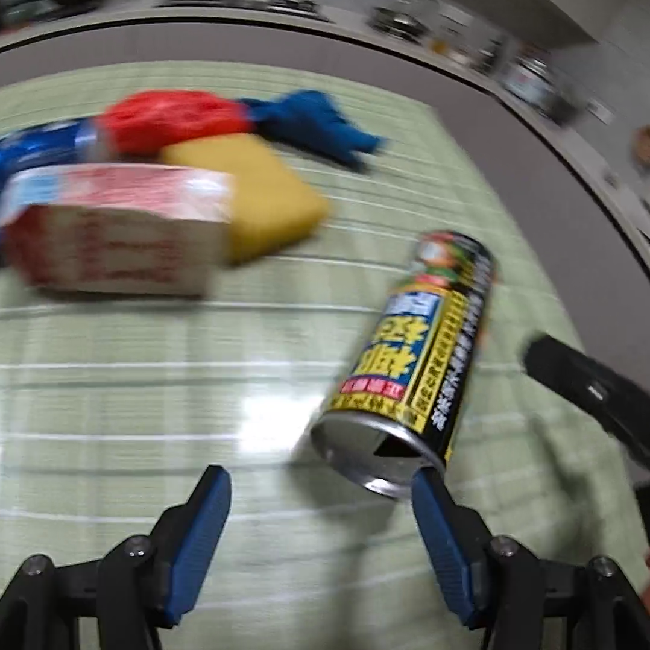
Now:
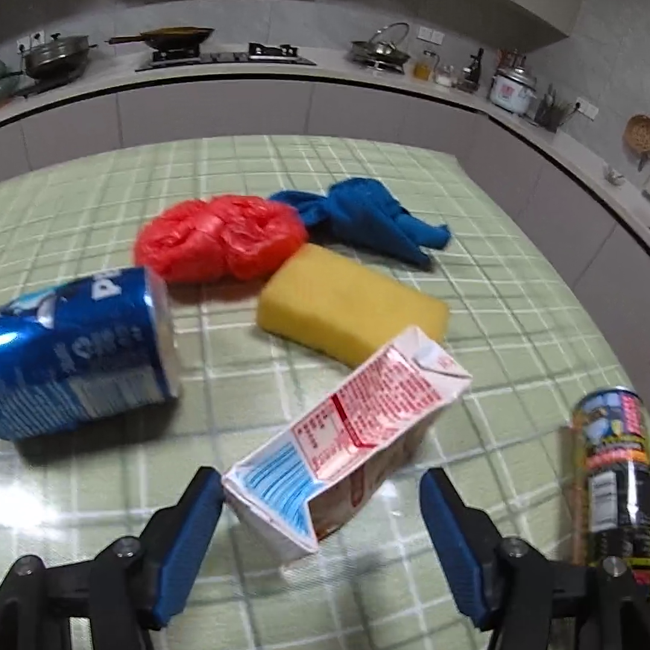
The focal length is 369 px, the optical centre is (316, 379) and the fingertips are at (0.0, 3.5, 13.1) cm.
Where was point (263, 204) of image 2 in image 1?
[219, 99]
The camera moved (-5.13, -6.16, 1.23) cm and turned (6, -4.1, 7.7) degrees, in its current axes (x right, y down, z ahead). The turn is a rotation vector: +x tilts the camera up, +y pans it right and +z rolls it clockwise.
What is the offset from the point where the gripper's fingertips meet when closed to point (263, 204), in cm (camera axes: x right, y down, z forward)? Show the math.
In image 1: (219, 99)
Lens distortion: too large to triangulate
Depth by eye ≈ 22.1 cm
Right of the camera ≈ -3.4 cm
Down from the camera ≈ -11.5 cm
Offset = (right, down, depth) - fingertips = (-3.4, -11.5, 22.1) - (0.0, 3.5, 13.1) = (-3.4, -15.0, 9.0) cm
Between the fingers? no
